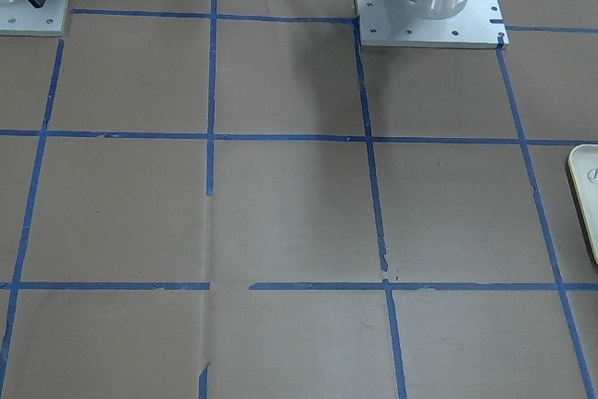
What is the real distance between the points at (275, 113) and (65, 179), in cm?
32.8
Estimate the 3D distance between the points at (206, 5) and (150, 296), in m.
0.526
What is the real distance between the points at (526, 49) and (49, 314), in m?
0.864
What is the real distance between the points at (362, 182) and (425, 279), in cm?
16.7
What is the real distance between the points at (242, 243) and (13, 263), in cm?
30.5
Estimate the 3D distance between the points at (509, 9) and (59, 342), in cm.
91.6
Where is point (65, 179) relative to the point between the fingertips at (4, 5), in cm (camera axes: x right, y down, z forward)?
-4.9, 15.1, 34.4
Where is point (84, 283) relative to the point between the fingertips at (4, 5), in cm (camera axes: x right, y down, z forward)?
0.0, 28.9, 26.5
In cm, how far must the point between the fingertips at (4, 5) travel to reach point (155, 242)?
39.3
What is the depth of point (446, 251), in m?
0.897
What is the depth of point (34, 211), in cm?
89.7
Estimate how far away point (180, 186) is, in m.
0.926
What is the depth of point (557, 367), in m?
0.825
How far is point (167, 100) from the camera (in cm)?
99.9
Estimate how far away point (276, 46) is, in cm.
106.4
